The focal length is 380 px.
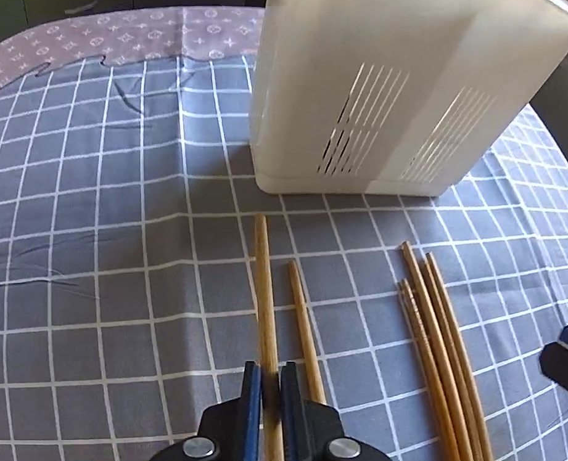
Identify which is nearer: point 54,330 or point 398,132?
point 54,330

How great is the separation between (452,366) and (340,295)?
7.5 centimetres

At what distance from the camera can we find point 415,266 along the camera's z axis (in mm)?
209

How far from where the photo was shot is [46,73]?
0.248 m

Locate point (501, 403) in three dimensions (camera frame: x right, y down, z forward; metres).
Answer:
(0.129, 0.096, 0.178)

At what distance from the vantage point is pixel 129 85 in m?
0.249

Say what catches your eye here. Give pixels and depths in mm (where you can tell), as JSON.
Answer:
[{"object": "white utensil holder", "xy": [370, 82], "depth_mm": 150}, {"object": "worktop", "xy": [56, 224], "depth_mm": 182}, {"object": "single wooden chopstick", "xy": [269, 297]}]

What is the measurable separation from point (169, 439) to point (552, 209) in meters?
0.347

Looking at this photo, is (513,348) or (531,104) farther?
(531,104)

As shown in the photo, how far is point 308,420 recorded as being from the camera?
0.281ft

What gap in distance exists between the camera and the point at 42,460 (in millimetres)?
120

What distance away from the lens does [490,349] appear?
7.69 inches

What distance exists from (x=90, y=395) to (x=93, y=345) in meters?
0.024

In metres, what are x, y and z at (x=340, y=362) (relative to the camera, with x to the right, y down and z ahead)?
(0.028, 0.063, 0.174)

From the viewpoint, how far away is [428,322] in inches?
7.63

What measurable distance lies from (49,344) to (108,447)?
2.23 inches

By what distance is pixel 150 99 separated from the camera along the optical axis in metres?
0.244

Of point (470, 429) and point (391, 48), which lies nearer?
point (391, 48)
